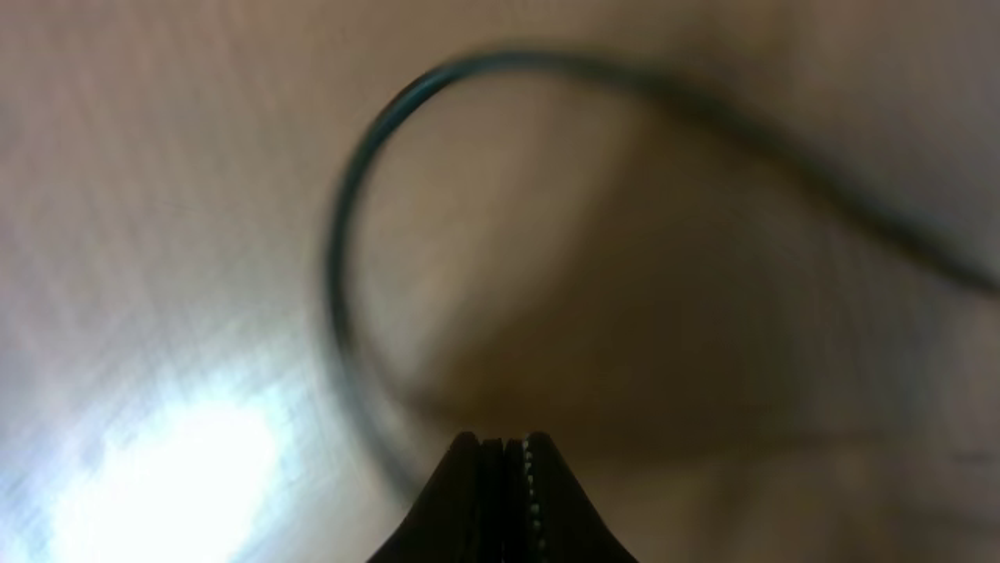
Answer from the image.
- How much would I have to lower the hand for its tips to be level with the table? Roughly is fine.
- 3 centimetres
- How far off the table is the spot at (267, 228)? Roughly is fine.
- 0 centimetres
